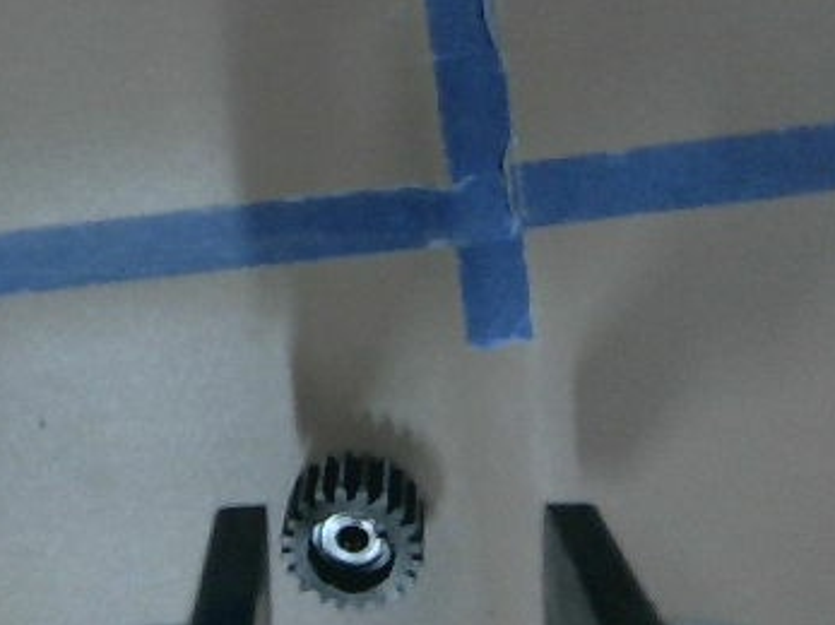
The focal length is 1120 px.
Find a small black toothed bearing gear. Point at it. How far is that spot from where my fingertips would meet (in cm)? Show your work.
Where the fingertips would meet: pixel (404, 571), depth ~ 16.0 cm
Small black toothed bearing gear: pixel (352, 534), depth ~ 17.1 cm
Ahead = object depth - fingertip depth = 17.1 - 16.0 = 1.1 cm
Right of the fingertips ~ -0.7 cm
Down from the fingertips ~ -0.2 cm
Total distance = sqrt(ahead**2 + right**2 + down**2) = sqrt(1.1**2 + (-0.7)**2 + (-0.2)**2) = 1.3 cm
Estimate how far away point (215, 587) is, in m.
0.132
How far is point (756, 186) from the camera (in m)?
0.160
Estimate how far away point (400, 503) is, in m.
0.169
